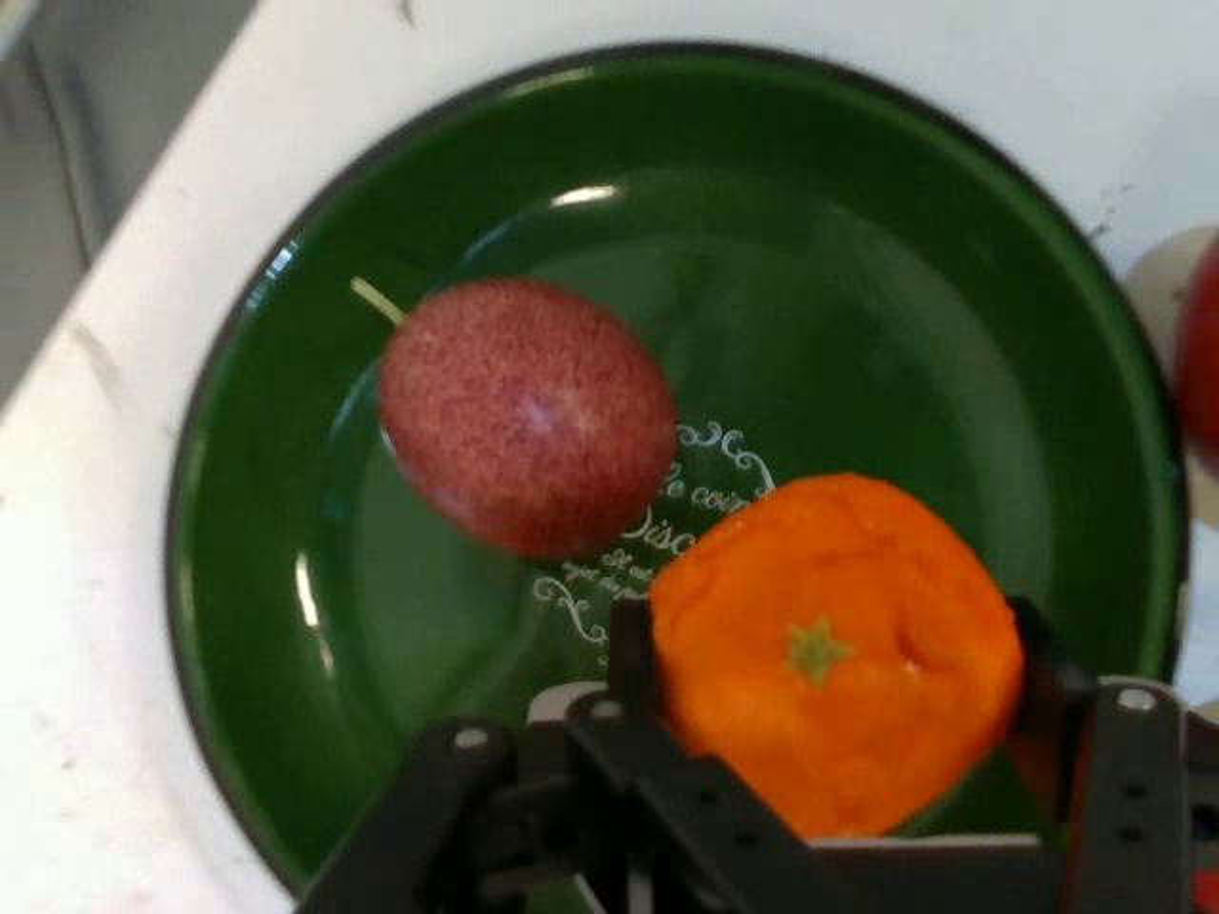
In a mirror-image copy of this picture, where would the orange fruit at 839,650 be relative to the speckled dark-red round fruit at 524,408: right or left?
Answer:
left
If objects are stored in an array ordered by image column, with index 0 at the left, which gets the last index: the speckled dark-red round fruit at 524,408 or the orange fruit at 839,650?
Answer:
the orange fruit
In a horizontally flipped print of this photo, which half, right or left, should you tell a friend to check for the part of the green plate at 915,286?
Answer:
left
